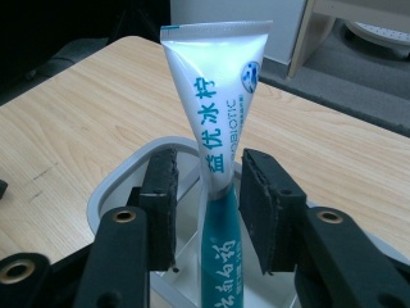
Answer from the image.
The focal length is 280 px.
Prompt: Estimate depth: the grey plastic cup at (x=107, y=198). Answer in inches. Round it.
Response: roughly 6 inches

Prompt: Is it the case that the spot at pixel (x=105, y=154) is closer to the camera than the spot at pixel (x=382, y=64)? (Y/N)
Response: Y

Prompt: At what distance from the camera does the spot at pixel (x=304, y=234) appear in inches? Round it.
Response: roughly 3 inches

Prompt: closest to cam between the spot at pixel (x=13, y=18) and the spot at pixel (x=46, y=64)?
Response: the spot at pixel (x=13, y=18)

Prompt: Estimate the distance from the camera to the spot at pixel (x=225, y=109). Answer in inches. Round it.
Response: roughly 3 inches

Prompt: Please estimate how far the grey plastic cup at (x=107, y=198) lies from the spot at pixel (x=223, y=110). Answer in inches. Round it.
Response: roughly 4 inches

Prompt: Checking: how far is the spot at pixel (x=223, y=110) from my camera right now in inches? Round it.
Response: roughly 3 inches

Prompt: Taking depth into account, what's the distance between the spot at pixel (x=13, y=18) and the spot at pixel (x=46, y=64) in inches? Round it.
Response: roughly 13 inches

